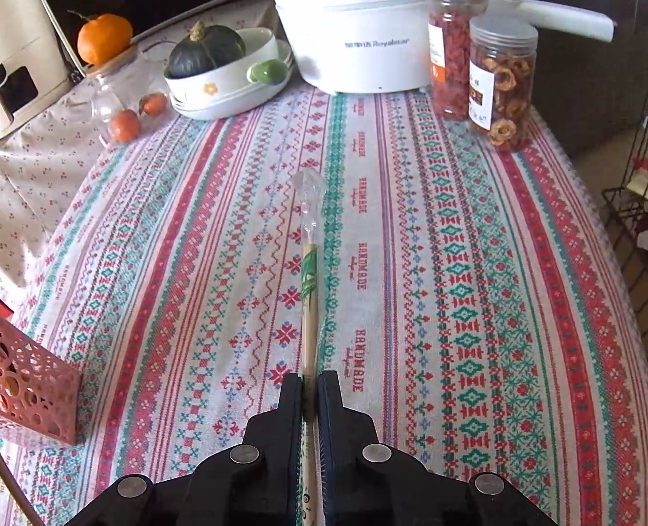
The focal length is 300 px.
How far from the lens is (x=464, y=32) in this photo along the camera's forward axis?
0.26 metres

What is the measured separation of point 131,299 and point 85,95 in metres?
0.50

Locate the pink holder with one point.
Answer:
(28, 395)

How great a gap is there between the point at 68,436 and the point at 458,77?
0.46m

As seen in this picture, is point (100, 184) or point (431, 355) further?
point (100, 184)

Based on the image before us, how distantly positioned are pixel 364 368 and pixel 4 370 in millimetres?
241

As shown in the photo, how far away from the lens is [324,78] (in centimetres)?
38.6

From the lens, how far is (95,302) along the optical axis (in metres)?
0.29

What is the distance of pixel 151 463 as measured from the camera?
0.629ft

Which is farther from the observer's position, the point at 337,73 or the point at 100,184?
the point at 100,184

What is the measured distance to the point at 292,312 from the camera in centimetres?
24.4

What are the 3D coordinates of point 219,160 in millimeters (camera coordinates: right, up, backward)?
(-113, 114, -373)

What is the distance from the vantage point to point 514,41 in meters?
0.21

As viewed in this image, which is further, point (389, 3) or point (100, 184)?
point (100, 184)

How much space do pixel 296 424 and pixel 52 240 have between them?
442 mm

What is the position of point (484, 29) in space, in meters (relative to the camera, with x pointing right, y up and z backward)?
(0.128, 0.186, -0.221)

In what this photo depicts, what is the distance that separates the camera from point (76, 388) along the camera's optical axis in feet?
0.77

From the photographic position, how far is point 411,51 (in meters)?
0.32
